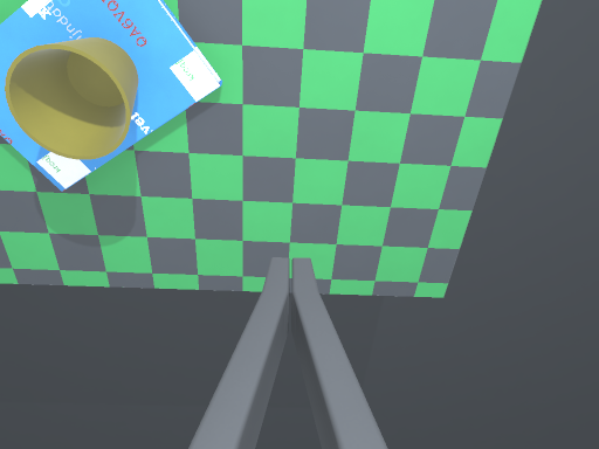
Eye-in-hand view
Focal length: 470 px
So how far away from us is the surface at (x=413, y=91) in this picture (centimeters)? 43.2
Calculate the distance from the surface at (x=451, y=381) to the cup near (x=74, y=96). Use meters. 1.663
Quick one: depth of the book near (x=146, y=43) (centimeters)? 38.9
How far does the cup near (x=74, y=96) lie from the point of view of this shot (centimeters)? 40.2
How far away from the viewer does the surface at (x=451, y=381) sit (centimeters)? 171.8
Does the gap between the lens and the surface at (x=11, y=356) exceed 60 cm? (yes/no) Yes.
